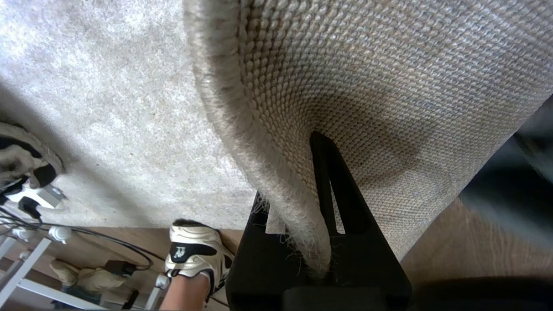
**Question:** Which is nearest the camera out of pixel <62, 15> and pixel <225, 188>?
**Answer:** Pixel <62, 15>, by the look of it.

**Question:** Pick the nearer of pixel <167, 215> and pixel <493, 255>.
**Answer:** Pixel <493, 255> is nearer.

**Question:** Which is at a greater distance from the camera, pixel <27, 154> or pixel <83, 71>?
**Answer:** Pixel <27, 154>, it's more distant.

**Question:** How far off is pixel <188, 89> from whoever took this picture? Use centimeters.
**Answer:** I'd estimate 30.6 cm.

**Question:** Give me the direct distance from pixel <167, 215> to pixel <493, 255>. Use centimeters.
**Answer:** I get 54.5 cm.

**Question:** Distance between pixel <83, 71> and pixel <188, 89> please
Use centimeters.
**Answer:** roughly 12.4 cm

